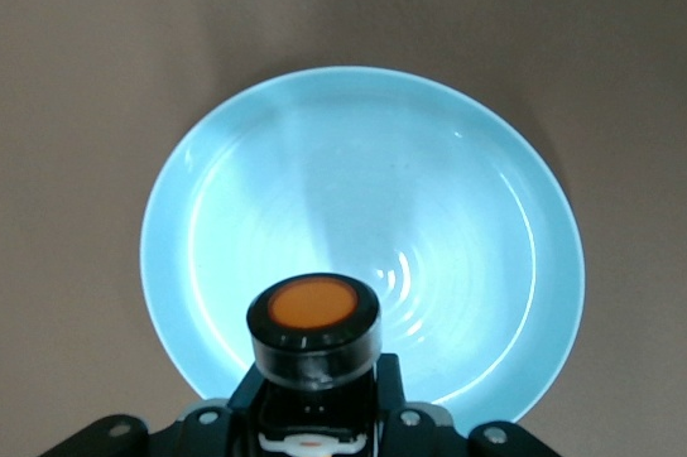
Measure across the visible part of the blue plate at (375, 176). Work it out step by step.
True size ≈ 17.9 cm
Edge pixels: (146, 213), (584, 272)
Apparent size = sqrt((584 - 146)^2 + (272 - 213)^2) = 442 px
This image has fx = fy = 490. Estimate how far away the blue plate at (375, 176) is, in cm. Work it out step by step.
Distance = focal length * true size / apparent size = 490 * 17.9 / 442 = 19.8 cm
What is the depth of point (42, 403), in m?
0.27
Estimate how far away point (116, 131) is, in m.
0.21
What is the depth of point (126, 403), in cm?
26.5
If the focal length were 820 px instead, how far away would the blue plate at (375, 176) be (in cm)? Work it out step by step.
Distance = focal length * true size / apparent size = 820 * 17.9 / 442 = 33.2 cm
